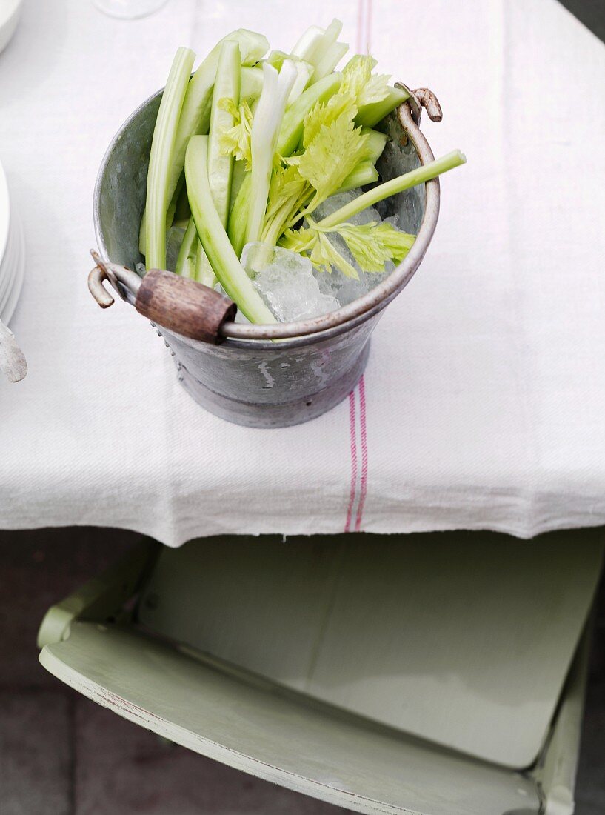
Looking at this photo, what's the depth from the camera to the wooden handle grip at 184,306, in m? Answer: It's roughly 0.615 m from the lens.
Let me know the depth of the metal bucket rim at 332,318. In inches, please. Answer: 24.8 in from the camera.
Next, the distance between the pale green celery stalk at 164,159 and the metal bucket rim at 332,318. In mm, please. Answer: I'd say 172 mm.
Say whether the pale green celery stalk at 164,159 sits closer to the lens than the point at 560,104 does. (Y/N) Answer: Y
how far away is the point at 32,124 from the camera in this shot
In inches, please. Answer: About 35.7 in from the camera.
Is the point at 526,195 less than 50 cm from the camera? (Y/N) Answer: N
